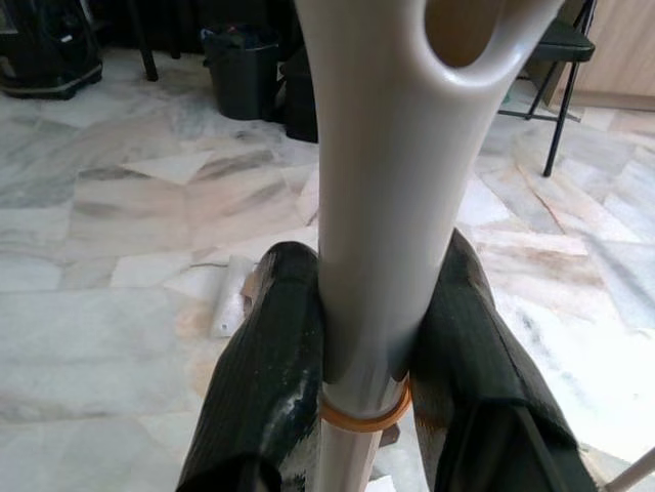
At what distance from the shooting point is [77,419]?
0.752 metres

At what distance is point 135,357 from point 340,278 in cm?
88.3

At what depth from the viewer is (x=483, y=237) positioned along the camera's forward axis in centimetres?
111.6

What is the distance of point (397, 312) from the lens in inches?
2.73

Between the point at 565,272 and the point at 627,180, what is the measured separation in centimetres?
57.3

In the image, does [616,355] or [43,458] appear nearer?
[43,458]

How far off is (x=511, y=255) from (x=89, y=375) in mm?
996

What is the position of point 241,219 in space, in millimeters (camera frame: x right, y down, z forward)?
(-243, -66, 1109)

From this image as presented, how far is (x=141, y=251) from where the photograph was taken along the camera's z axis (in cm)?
101.1

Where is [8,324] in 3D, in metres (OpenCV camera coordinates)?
(-0.673, 0.166, 0.860)

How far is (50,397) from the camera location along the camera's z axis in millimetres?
777

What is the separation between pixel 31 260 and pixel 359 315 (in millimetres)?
1152

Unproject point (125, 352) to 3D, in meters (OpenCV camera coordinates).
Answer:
(-0.415, 0.216, 0.831)

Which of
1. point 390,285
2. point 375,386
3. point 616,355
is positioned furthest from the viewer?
point 616,355

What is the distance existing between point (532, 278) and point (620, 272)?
9.70 inches

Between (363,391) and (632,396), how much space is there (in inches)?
38.21

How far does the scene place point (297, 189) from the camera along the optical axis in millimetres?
1220

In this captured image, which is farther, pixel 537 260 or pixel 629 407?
pixel 537 260

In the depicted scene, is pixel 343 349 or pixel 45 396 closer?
pixel 343 349

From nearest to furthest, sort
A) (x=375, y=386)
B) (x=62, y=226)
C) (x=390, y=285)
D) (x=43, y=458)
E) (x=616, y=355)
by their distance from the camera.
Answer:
(x=390, y=285), (x=375, y=386), (x=43, y=458), (x=616, y=355), (x=62, y=226)

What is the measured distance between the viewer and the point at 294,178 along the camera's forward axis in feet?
4.126

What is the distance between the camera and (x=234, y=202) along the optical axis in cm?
116.2

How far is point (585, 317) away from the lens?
37.11 inches
